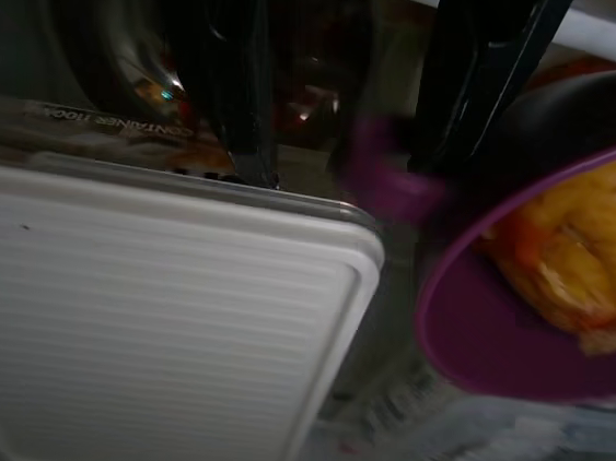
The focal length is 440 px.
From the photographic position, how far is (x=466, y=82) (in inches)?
2.79

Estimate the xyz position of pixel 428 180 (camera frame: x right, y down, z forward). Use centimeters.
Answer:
(2.6, -1.1, 9.5)

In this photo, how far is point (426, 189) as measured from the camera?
97 mm

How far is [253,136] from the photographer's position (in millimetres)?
83

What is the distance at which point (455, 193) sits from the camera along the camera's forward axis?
0.094 metres

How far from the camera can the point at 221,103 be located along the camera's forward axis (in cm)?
7.4

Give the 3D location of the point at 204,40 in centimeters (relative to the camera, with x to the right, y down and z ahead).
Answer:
(-1.6, -2.9, 6.6)

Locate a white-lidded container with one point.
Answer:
(152, 322)

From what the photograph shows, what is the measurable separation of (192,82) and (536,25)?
0.176 feet

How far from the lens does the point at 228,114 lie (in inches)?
3.03

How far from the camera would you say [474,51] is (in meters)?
0.068

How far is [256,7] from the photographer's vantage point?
0.065 meters
